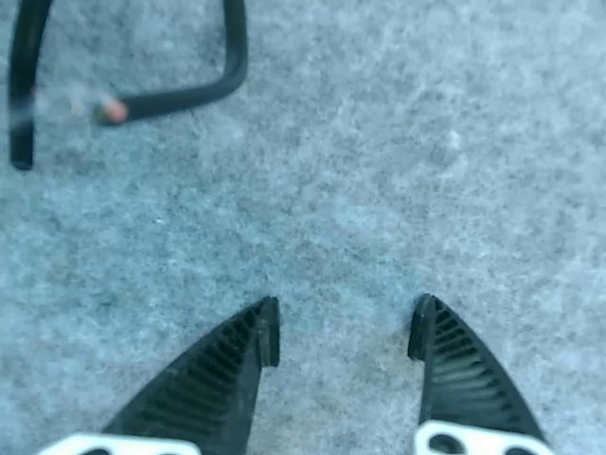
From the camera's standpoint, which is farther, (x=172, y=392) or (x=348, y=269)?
(x=348, y=269)

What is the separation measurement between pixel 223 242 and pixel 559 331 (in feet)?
0.334

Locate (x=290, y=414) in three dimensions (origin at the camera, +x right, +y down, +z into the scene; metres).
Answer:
(-0.007, 0.056, 0.129)

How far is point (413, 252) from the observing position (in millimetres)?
123

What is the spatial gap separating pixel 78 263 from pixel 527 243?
12.8cm

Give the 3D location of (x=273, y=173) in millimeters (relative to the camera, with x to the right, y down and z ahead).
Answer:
(-12, -15, 119)

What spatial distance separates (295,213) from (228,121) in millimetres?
31

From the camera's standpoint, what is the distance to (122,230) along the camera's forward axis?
0.120m

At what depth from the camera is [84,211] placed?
0.119 meters

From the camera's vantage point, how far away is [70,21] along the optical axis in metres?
0.111

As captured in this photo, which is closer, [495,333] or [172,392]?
[172,392]

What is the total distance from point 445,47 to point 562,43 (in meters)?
0.031

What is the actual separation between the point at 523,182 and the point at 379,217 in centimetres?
4.1

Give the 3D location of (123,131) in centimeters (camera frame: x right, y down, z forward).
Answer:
(-5.2, -2.6, 11.6)

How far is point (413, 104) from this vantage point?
0.381 feet

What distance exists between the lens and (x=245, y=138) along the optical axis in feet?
0.384

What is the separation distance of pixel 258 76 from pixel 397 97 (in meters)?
0.038

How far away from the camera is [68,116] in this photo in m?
0.115

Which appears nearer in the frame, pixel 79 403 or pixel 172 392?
pixel 172 392

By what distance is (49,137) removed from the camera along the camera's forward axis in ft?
0.380

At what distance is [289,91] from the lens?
0.378 feet
